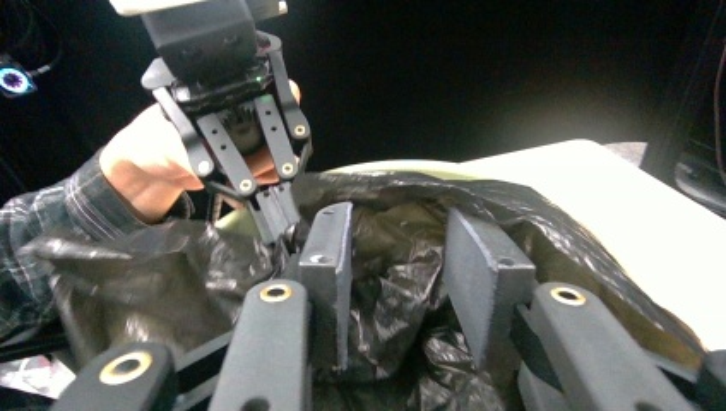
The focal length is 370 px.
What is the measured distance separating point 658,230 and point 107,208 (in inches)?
22.21

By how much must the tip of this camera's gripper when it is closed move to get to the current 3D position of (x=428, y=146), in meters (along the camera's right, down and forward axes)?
(0.223, -0.212, 1.187)

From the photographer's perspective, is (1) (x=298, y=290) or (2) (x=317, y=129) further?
(2) (x=317, y=129)

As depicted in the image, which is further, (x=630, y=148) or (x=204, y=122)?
(x=630, y=148)

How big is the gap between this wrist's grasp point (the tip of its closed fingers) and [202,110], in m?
0.130

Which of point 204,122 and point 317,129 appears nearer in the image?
point 204,122

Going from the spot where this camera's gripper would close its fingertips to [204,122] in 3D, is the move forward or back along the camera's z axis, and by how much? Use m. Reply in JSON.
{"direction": "forward", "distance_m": 0.076}

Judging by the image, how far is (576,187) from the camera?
1.694 feet

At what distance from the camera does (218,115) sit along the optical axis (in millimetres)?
194

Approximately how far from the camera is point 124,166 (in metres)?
0.266

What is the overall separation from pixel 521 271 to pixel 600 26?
1437mm

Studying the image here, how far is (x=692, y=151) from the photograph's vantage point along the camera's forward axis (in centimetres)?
135.0

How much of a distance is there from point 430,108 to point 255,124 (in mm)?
1098

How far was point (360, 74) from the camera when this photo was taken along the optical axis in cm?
113.5

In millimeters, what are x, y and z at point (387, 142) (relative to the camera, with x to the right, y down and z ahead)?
(87, -212, 1272)

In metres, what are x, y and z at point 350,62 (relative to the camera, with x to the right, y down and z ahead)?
(-0.037, -0.427, 1.112)

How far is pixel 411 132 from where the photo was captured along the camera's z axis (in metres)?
1.264

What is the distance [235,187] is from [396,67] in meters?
1.060

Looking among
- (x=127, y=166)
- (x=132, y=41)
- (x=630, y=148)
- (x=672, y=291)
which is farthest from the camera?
(x=630, y=148)

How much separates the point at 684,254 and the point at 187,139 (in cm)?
49.2

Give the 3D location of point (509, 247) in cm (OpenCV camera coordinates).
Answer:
(3.2, 0.9, 8.0)

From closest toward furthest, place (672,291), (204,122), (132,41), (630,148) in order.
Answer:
(204,122)
(672,291)
(132,41)
(630,148)

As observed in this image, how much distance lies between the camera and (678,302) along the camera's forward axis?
0.353 metres

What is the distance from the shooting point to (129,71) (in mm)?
1045

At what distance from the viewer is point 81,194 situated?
0.946ft

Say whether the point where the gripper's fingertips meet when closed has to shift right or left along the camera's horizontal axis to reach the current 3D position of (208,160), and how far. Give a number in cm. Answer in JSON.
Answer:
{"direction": "left", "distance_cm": 8.4}

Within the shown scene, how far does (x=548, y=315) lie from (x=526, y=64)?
1330mm
